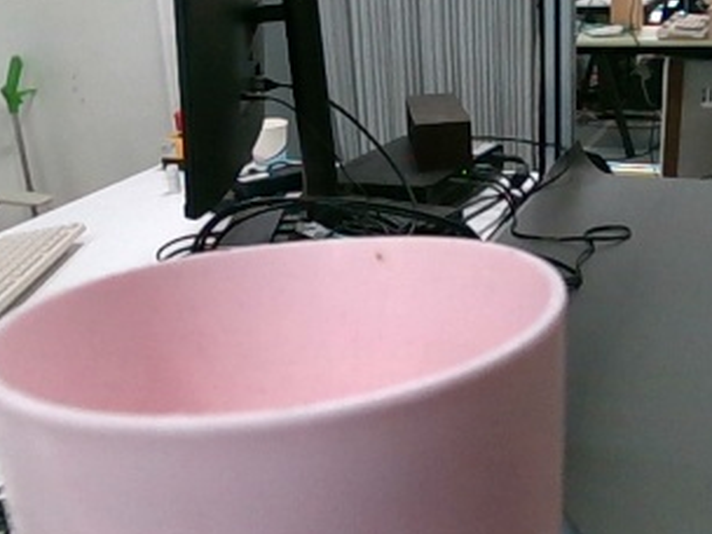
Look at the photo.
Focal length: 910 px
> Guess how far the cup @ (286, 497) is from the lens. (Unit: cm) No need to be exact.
8
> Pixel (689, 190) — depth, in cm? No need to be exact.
128
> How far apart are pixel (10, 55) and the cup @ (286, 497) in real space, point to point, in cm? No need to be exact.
278
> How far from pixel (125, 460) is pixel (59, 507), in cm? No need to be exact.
1
